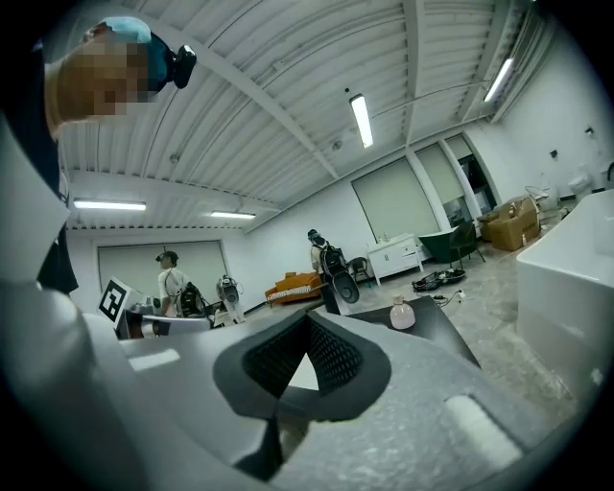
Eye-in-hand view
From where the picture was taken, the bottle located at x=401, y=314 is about 37 centimeters away.
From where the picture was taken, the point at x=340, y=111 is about 168 centimeters away.
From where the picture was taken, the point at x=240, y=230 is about 490 centimeters away.
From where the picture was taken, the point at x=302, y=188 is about 373 centimeters away.
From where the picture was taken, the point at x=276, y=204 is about 405 centimeters away.
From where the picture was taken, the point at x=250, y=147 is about 186 centimeters away.
